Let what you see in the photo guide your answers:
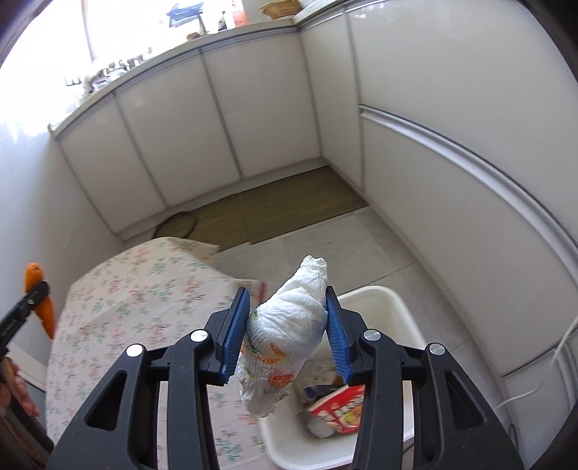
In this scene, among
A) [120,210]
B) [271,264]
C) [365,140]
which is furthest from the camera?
[120,210]

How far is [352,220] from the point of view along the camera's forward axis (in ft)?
2.592

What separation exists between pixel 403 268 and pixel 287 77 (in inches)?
32.98

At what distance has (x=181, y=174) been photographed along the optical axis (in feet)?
2.950

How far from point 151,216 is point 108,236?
0.291 meters

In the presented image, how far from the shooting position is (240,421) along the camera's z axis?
0.202m

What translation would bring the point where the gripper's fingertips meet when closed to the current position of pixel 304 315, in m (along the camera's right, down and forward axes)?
(0.008, -0.002, -0.031)

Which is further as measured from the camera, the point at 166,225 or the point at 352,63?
the point at 166,225

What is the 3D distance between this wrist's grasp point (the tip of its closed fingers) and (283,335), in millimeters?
38

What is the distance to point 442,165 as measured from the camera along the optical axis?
1.108 feet

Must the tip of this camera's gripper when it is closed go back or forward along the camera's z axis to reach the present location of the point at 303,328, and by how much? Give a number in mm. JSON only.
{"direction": "back", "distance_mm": 34}

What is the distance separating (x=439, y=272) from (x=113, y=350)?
2.427 ft

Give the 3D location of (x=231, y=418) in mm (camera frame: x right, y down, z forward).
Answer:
(-67, 222, 205)

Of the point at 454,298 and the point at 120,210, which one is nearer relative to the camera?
the point at 454,298

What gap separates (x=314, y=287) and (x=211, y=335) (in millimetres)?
60

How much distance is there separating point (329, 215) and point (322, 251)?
0.178m

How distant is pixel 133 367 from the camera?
50mm

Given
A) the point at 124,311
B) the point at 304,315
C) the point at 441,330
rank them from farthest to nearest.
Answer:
the point at 441,330, the point at 124,311, the point at 304,315

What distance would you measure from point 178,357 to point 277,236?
0.750 meters

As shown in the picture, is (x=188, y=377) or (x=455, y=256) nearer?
(x=188, y=377)

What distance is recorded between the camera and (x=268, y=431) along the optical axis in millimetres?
187

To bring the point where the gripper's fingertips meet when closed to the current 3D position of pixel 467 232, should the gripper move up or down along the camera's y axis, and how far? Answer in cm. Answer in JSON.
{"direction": "up", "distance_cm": 5.1}

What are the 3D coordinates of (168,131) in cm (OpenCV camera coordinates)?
(-48.5, -44.8, 75.4)

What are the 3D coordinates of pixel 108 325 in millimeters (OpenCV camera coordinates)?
(-376, 181, 335)

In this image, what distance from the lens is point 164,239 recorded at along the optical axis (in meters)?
0.495

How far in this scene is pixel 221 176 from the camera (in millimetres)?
967

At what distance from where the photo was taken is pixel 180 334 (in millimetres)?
307
